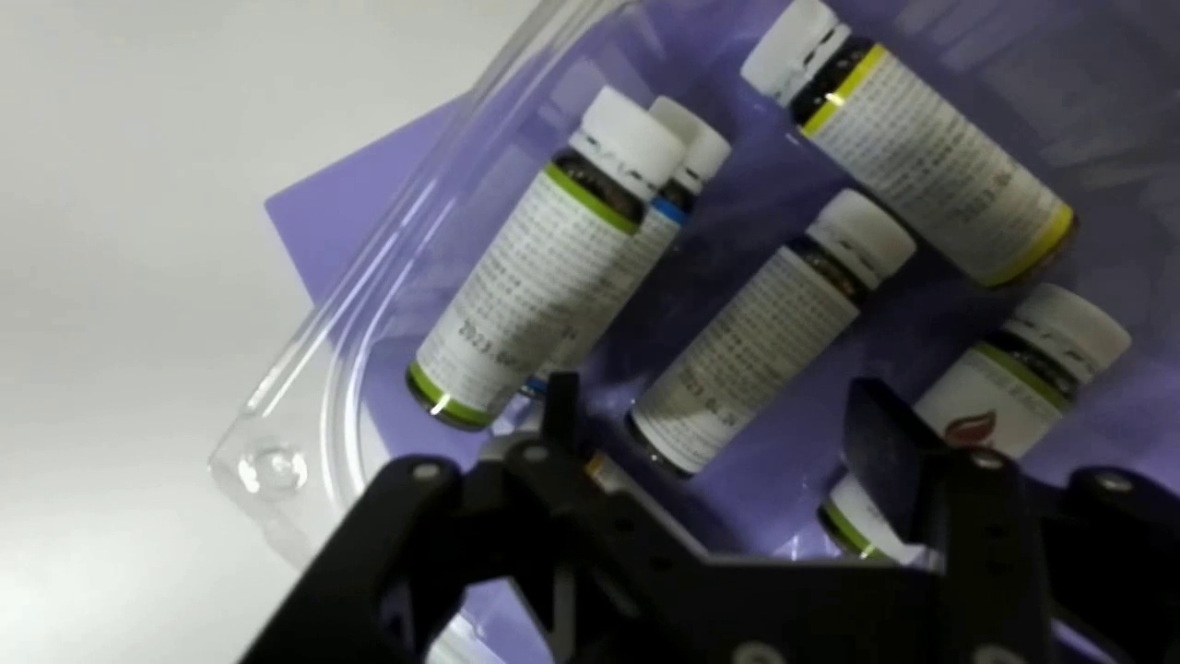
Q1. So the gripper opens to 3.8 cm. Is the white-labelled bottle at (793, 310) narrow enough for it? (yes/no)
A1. yes

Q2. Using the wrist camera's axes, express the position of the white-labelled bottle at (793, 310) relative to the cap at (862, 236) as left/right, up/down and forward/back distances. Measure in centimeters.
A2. left 1.3 cm, then down 1.6 cm, then forward 0.5 cm

